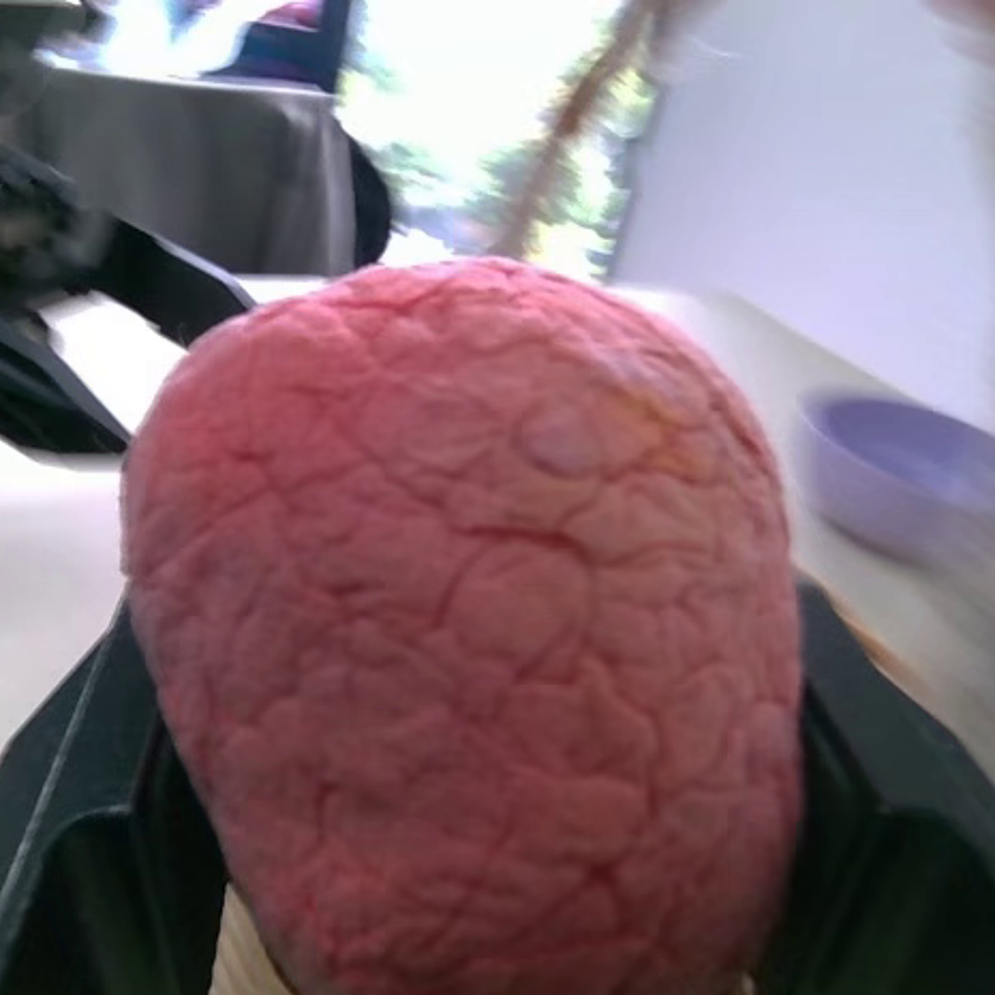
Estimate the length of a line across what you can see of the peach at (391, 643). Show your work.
True size ~ 4.9 cm
Edges: (140, 643), (799, 643)
Size in the image = 799 - 140 = 659 px
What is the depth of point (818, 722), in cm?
6.3
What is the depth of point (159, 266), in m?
0.23
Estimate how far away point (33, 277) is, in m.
0.20
